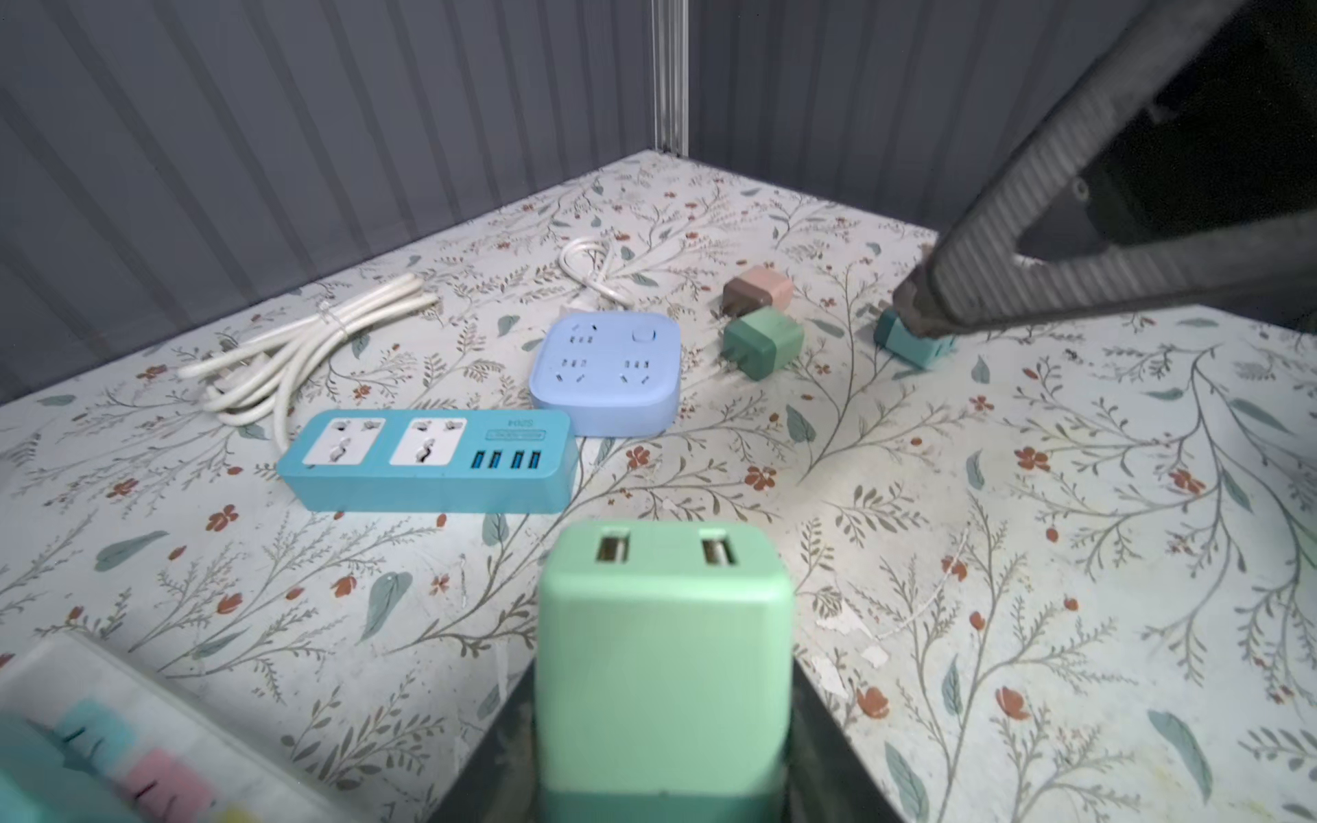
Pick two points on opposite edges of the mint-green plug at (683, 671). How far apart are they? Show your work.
Actual size ~ 3.9 cm
Edges: (534, 671), (791, 671)
Apparent size = 791 - 534 = 257 px
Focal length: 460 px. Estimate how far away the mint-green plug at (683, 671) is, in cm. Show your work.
Distance from the camera = focal length * actual size / apparent size = 460 * 3.9 / 257 = 7.0 cm
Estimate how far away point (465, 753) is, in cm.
18.7
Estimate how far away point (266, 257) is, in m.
0.456
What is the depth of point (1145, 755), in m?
0.179
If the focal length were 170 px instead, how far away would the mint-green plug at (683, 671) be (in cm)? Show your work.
Distance from the camera = focal length * actual size / apparent size = 170 * 3.9 / 257 = 2.6 cm
